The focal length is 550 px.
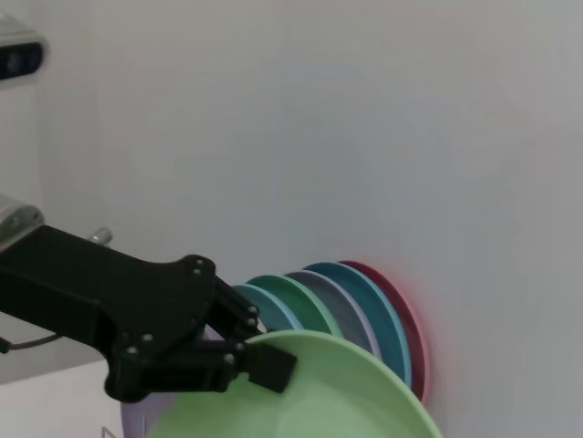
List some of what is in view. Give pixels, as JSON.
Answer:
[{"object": "plate", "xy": [320, 393]}]

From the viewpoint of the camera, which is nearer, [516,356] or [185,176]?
[516,356]

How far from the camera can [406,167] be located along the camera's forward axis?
1.801 ft

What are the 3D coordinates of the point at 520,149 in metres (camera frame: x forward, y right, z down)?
(0.469, 0.188, -0.060)

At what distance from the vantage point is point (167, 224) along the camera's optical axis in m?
0.86

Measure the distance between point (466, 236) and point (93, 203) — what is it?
0.73 meters

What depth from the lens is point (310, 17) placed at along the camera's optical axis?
611 millimetres

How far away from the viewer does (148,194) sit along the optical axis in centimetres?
88.3

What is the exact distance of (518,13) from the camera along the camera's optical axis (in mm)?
457

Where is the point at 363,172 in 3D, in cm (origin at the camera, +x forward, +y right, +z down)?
(58.6, 7.0, -5.0)

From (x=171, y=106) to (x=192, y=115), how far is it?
5.2 cm

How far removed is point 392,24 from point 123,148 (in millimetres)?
539

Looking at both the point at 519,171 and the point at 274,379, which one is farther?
the point at 519,171

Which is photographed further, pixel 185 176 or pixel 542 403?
pixel 185 176

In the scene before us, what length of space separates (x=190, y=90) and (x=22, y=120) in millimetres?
419

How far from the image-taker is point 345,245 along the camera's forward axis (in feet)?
2.03

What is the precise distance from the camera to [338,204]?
0.62 meters

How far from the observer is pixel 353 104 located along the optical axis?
583 millimetres
